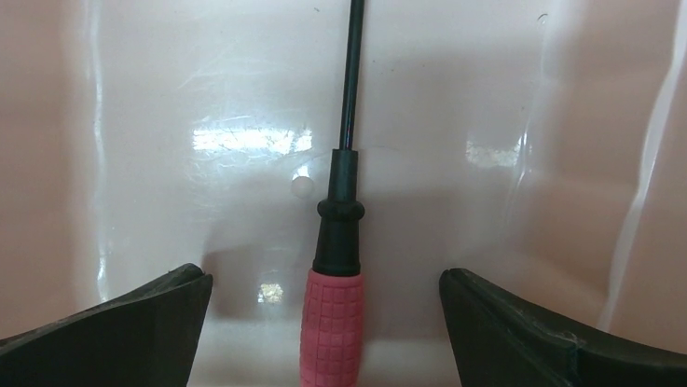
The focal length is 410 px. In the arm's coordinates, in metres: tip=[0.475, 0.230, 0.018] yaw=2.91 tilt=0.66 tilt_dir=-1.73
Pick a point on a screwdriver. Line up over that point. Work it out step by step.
Screwdriver: at (331, 344)
Where the gripper would land: (323, 272)
Offset right in the image ≈ 0.005 m
Offset up in the image ≈ -0.020 m
Image right, in the arm's axes = (cos(yaw), sin(yaw)) = (cos(2.91), sin(2.91)) = (-0.973, 0.230)
Image up, in the arm's axes = (-sin(yaw), cos(yaw)) = (-0.230, -0.973)
Move = offset right × image right + offset up × image up = 0.005 × (-0.973, 0.230) + (-0.020) × (-0.230, -0.973) = (0.000, 0.021) m
Target = tip + move = (0.475, 0.230) + (0.000, 0.021) = (0.475, 0.251) m
Length of the move = √(0.000² + 0.021²) = 0.021 m
Lined up already (within 0.02 m)? 0.021 ≥ 0.02, so no
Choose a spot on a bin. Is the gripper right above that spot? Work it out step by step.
Bin: at (154, 121)
Where the gripper would land: (323, 272)
Offset right in the image ≈ -0.058 m
Offset up in the image ≈ 0.054 m
Image right, in the arm's axes = (cos(yaw), sin(yaw)) = (cos(2.91), sin(2.91)) = (-0.973, 0.230)
Image up, in the arm's axes = (-sin(yaw), cos(yaw)) = (-0.230, -0.973)
Move = offset right × image right + offset up × image up = -0.058 × (-0.973, 0.230) + 0.054 × (-0.230, -0.973) = (0.044, -0.066) m
Target = tip + move = (0.475, 0.230) + (0.044, -0.066) = (0.519, 0.164) m
Length of the move = √(0.044² + (-0.066)²) = 0.079 m
Lined up (within 0.02 m)? 0.079 ≥ 0.02, so no
